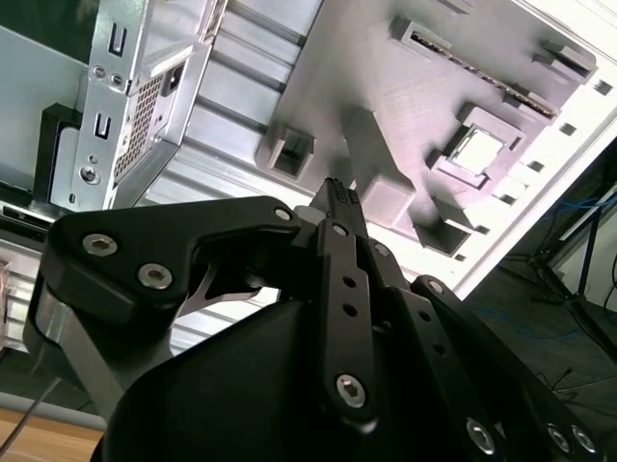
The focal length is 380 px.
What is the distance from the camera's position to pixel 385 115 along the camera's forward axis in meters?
0.328

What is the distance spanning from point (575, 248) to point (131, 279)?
151.8 centimetres

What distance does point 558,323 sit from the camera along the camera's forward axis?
5.513 ft

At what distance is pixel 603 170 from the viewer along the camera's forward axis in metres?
1.238

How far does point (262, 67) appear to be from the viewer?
312 millimetres

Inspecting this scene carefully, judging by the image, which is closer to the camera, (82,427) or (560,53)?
(560,53)

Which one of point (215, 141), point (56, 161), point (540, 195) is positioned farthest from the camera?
point (540, 195)

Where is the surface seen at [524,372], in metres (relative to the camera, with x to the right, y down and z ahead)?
(0.055, 0.036, 0.095)

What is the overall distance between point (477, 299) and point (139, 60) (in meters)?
1.673

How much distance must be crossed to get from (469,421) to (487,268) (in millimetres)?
400

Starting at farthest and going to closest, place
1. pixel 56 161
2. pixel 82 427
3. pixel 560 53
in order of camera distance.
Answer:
pixel 82 427 → pixel 560 53 → pixel 56 161

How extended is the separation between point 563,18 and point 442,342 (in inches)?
12.62

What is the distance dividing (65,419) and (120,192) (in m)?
0.887

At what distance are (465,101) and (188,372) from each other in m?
0.327

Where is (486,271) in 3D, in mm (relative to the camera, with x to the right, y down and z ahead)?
(203, 49, 431)

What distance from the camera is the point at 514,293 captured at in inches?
61.50

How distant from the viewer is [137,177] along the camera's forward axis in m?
0.271

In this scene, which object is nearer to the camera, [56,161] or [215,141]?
[56,161]

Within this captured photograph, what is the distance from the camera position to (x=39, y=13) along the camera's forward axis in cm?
26.4

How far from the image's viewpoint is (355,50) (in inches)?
11.82

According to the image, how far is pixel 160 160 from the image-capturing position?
0.306 m

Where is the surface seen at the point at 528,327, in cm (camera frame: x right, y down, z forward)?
(98.6, 44.2, 168.7)

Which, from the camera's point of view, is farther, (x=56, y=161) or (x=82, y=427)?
(x=82, y=427)
